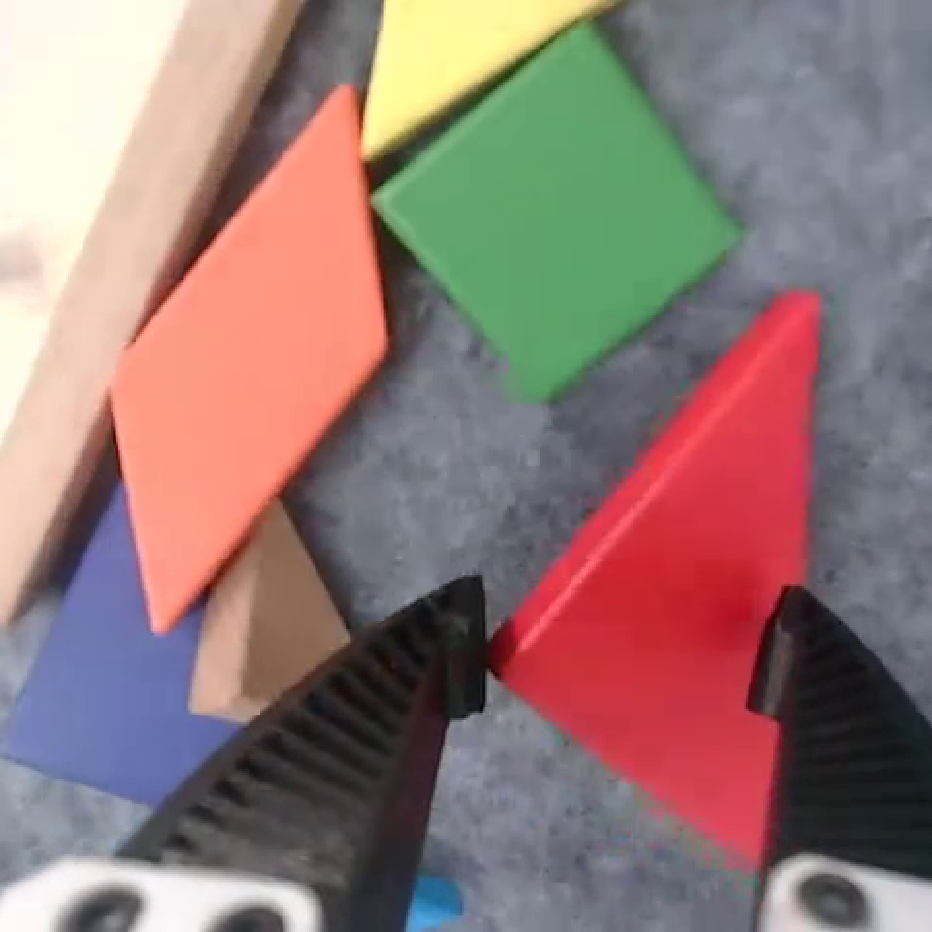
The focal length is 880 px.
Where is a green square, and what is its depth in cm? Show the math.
Location: (560, 212)
Endpoints: (477, 107), (643, 322)
Apparent size = √((643 − 477)² + (322 − 107)²) = 272 px
Physical size ≈ 3.5 cm
Distance = focal length × physical size / apparent size = 880 × 3.5 / 272 = 11.3 cm
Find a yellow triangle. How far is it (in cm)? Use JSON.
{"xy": [437, 47], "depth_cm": 11.0}
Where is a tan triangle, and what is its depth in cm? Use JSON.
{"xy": [274, 622], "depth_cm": 12.8}
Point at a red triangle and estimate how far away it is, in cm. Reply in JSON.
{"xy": [632, 645], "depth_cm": 12.8}
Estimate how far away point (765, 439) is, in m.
0.124
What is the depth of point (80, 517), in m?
0.132
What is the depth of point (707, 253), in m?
0.118
